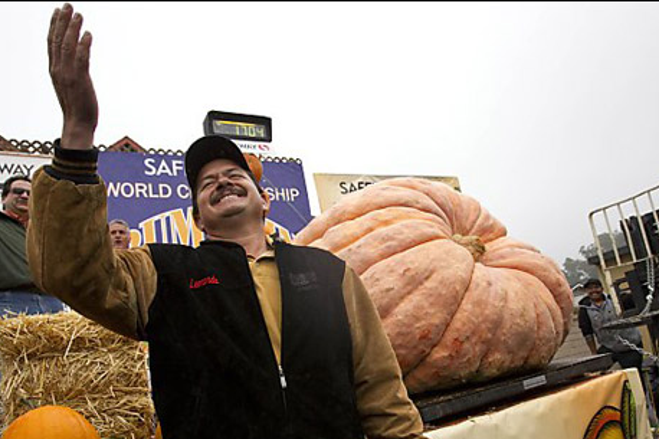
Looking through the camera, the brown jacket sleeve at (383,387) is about 66.6 in away.
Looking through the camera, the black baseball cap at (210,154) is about 71.4 in away.
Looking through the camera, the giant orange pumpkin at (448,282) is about 98.2 in away.
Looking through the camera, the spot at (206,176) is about 70.4 in away.
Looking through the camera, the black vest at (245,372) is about 55.9 in away.
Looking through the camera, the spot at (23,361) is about 88.4 in away.
